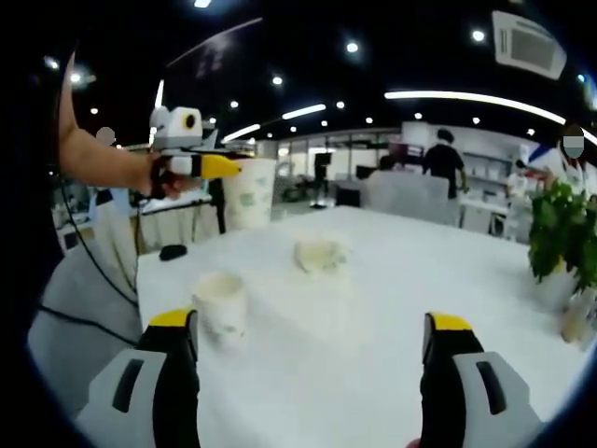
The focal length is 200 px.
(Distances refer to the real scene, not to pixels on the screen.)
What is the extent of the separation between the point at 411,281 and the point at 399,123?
5582 mm

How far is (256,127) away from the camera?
17.774 feet

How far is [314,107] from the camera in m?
4.053

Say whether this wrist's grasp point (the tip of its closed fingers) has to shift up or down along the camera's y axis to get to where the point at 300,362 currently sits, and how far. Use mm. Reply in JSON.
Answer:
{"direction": "down", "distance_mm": 123}

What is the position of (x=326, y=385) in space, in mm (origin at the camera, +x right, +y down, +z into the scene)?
(23, 189, 179)

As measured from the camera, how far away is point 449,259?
0.496 metres

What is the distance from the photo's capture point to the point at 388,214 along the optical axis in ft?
3.714

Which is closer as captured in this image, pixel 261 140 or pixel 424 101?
pixel 424 101

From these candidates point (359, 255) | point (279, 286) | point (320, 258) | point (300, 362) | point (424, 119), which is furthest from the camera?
point (424, 119)

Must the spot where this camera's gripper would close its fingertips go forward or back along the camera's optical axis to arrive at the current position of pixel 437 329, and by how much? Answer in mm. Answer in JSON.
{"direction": "back", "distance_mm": 52}

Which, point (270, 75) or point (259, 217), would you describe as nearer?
point (259, 217)

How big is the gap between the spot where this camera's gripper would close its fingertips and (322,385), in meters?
0.143

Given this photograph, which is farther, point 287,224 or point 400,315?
point 287,224

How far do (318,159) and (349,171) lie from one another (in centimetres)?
121.5

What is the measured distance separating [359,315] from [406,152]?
3075mm

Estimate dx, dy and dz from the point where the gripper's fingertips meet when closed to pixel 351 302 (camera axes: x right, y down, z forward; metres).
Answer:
(0.070, 0.086, 0.218)

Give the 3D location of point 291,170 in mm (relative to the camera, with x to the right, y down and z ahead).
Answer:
(-481, -1661, 5619)

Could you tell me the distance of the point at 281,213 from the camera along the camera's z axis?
4.604 metres

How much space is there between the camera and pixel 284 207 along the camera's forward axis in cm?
523.3

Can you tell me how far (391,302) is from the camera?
13.24 inches

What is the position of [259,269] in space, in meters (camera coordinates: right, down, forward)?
(-0.119, 0.104, 0.472)

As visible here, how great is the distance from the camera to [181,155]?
0.203m

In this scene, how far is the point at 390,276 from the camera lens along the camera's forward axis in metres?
0.431

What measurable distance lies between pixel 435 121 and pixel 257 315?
5.553 m

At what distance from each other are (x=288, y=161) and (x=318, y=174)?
106.8 cm

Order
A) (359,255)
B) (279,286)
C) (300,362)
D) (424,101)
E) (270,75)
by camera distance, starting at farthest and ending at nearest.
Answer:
(424,101), (270,75), (359,255), (279,286), (300,362)

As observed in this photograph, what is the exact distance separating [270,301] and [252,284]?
7.5 cm
